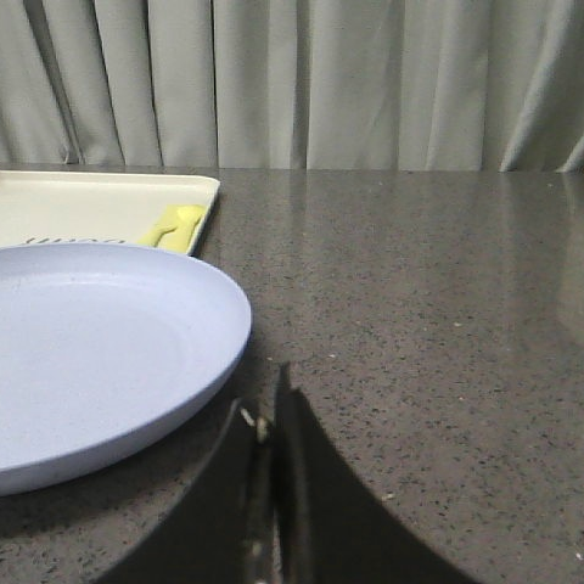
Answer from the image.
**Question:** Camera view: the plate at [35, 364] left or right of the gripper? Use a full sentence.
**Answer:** The plate at [35, 364] lies to the gripper's left.

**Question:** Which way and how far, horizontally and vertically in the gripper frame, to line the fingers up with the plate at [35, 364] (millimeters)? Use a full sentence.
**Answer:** To line the gripper up with the plate at [35, 364] in its own frame, it should move 123 millimeters left and 84 millimeters down.

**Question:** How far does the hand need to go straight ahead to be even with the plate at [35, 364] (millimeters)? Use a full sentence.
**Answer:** Measured along the approach axis, the fingertips are short of the plate at [35, 364] by 183 millimeters.

